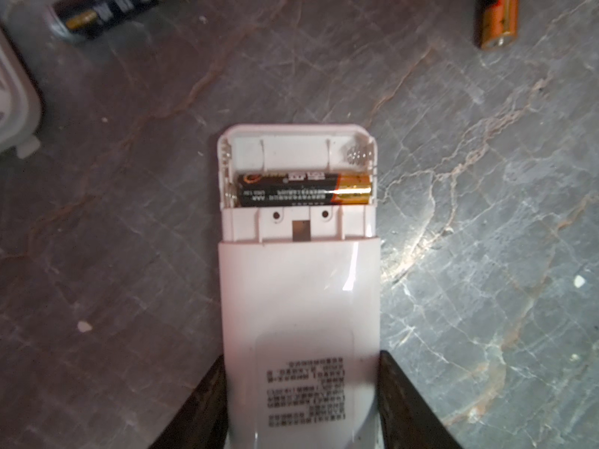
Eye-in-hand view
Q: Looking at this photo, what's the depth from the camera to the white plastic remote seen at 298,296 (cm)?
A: The depth of the white plastic remote seen at 298,296 is 7.9 centimeters.
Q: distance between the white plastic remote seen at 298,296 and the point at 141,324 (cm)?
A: The distance from the white plastic remote seen at 298,296 to the point at 141,324 is 6.3 centimeters.
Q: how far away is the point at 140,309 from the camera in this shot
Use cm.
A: In this image, the depth of the point at 140,309 is roughly 9.5 centimeters.
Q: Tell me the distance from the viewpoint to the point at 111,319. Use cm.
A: The camera is separated from the point at 111,319 by 9.5 centimeters.
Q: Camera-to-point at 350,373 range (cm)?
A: The depth of the point at 350,373 is 8.3 centimeters.
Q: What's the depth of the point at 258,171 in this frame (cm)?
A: Measured from the camera, the point at 258,171 is 8.4 centimeters away.
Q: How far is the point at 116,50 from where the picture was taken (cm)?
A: The range from the camera to the point at 116,50 is 8.6 centimeters.
